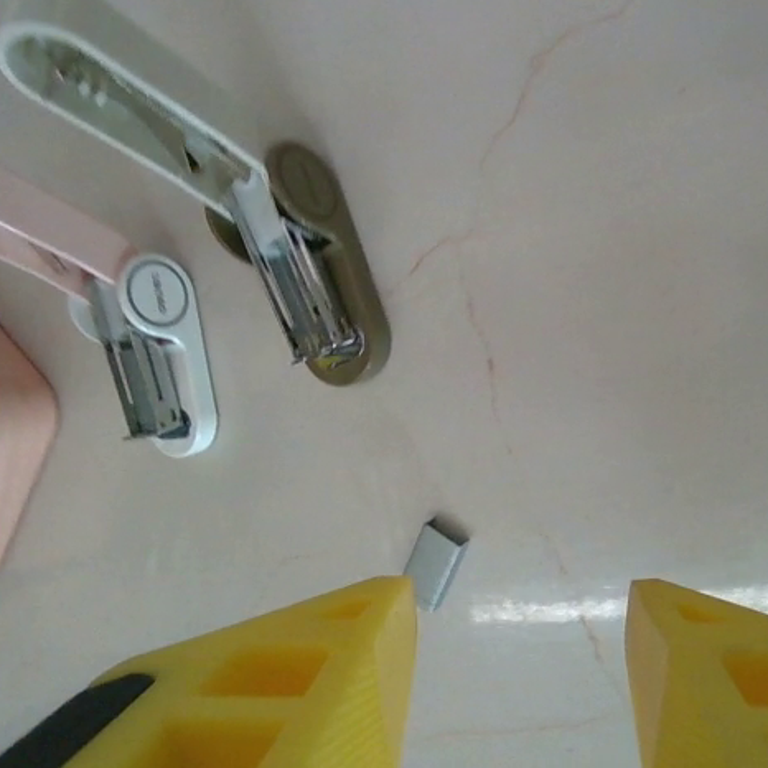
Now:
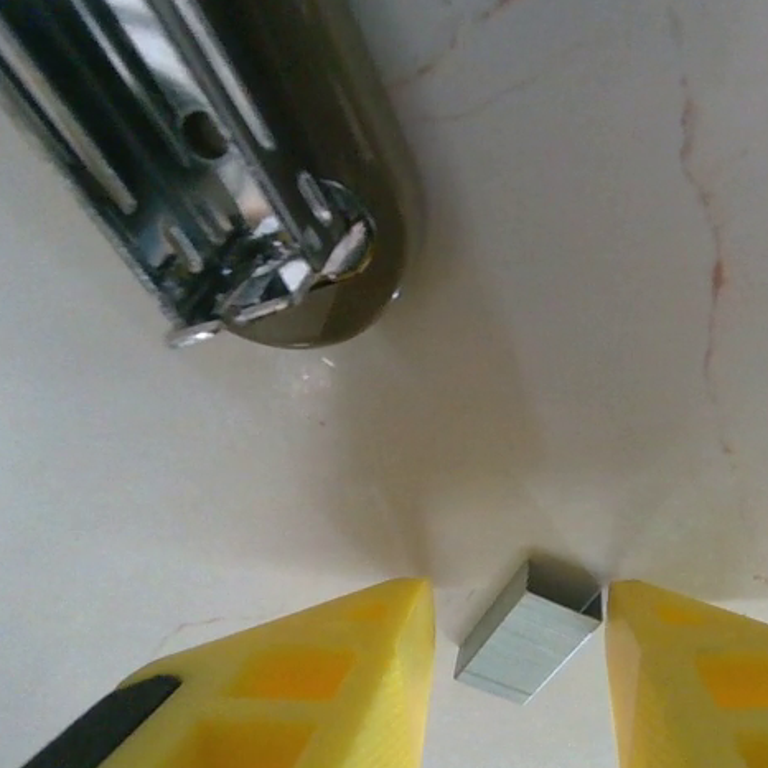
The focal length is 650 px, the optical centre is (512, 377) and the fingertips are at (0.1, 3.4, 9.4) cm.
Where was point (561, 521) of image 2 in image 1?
[448, 492]
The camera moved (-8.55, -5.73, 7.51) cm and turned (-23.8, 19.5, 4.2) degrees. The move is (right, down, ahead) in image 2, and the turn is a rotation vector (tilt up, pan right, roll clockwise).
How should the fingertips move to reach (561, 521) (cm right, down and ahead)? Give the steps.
In image 1: (448, 492)
Lens distortion: small
Corrected for the turn = (448, 492) rotated by (23.8, -19.5, -4.2) degrees = (201, 227)
Shift in x = 201 - 561 = -360 px
Pixels from centre = 201 - 512 = -311 px
Depth = (focal length * move right - pixels from centre * move ahead) / shift = (650 * (-8.55) - (-311) * 7.51) / (-360) = (-5557.5 - (-2335.61)) / (-360) = -3221.89 / (-360) = 8.9 cm
Right of the camera = (x - centre x) * depth / focal length = (561 - 512) * 8.9 / 650 = 0.7 cm
Down from the camera = (y - centre y) * depth / focal length = (521 - 377) * 8.9 / 650 = 2.0 cm
From the fingertips = (right, down, depth) - fingertips = (0.7, 2.0, 8.9) - (0.1, 3.4, 9.4) = (0.6, -1.4, -0.5) cm
Between the fingers? maybe
